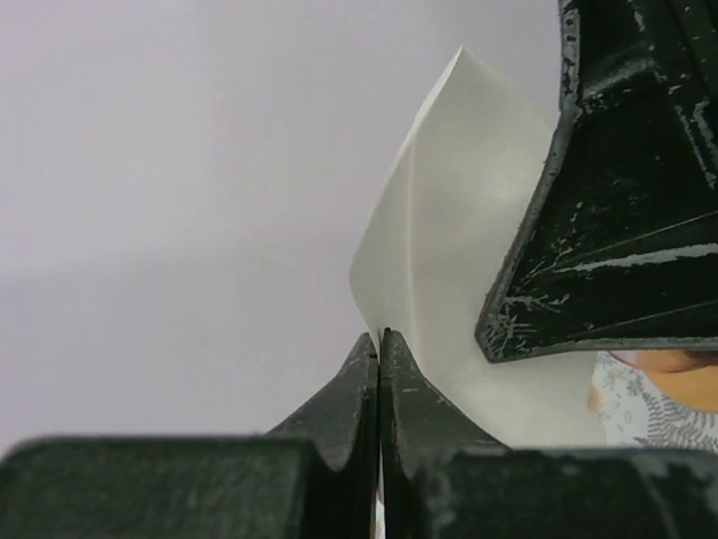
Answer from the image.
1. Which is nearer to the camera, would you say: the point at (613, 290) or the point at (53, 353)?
Comparing how far the point at (613, 290) and the point at (53, 353) are from the camera, the nearer is the point at (613, 290).
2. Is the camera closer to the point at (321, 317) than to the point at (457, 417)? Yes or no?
no
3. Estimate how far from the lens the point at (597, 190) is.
Along the camera's viewing axis, the point at (597, 190) is 121 millimetres out.
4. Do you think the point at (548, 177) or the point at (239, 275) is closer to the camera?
From the camera's viewpoint, the closer of the point at (548, 177) and the point at (239, 275) is the point at (548, 177).
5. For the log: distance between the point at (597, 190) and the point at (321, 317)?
A string stretched from the point at (597, 190) to the point at (321, 317) would measure 610 millimetres.
